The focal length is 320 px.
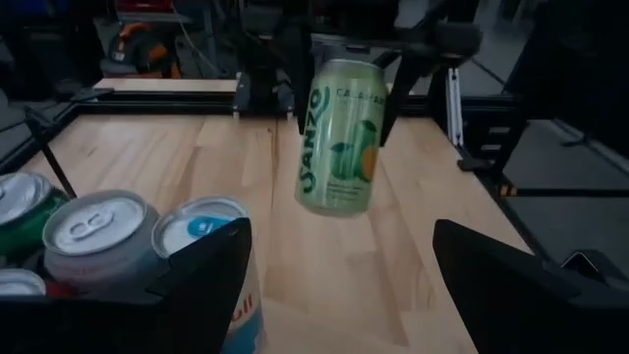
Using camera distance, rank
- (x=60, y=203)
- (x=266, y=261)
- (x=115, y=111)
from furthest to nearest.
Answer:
(x=115, y=111) > (x=266, y=261) > (x=60, y=203)

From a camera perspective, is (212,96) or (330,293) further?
(212,96)

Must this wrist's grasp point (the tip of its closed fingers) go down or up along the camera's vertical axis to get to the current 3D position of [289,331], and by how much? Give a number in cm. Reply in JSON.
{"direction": "down", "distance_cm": 11.2}

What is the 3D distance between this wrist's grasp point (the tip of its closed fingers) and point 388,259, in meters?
0.30

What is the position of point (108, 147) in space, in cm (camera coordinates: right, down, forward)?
(-36.6, -5.8, 55.5)

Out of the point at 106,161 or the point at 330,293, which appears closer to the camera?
the point at 330,293

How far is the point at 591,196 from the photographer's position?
6.358 feet

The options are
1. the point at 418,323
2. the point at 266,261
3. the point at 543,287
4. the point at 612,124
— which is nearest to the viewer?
the point at 543,287

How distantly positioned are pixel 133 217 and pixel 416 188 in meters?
0.40

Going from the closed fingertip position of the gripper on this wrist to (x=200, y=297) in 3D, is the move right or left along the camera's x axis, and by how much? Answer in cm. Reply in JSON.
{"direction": "left", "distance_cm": 3.6}

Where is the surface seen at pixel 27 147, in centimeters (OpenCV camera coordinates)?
(-47.6, -5.3, 51.7)

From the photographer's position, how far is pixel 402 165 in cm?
54.3

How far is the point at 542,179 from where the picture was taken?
2060mm

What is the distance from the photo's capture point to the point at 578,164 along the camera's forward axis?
2.21 meters

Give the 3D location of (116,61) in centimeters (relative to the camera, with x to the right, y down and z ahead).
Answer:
(-129.9, -77.0, 204.5)

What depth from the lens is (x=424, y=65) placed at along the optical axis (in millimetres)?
246

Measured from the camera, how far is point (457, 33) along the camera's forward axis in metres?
0.23

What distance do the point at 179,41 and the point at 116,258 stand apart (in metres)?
3.58

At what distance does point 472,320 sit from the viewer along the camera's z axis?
0.282ft

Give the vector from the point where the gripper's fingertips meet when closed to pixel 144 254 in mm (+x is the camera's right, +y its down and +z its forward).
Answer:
(-114, 26, 81)

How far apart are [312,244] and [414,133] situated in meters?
0.35

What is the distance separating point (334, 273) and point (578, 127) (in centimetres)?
298.6

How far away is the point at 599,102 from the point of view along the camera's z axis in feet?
7.57

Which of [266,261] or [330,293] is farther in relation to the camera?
[266,261]

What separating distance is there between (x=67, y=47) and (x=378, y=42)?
3.06 m

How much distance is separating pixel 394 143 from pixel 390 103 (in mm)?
352

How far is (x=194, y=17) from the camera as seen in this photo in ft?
9.98
